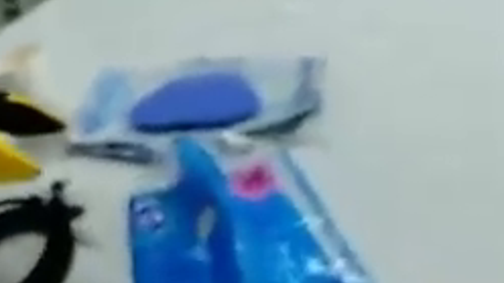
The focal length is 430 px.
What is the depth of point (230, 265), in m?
0.19
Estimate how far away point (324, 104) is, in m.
0.32
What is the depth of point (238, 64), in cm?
37.8
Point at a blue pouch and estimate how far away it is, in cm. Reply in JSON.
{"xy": [242, 265], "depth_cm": 17.8}
